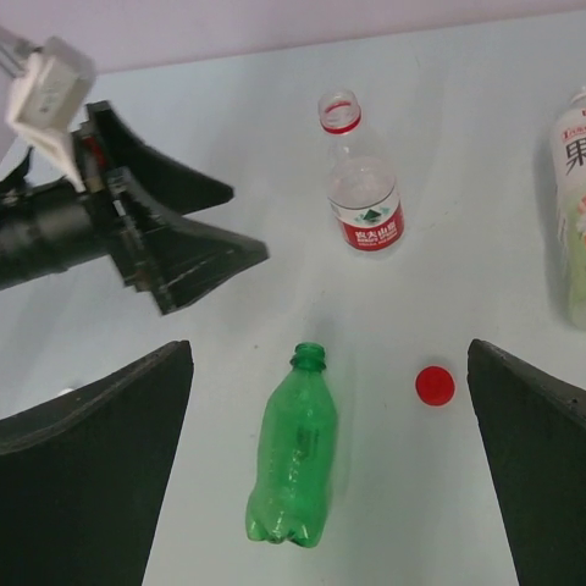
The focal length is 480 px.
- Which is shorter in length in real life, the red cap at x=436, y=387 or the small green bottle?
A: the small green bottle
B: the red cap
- B
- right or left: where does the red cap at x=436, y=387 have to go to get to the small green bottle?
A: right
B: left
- B
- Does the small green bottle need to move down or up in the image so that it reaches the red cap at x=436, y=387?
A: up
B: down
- A
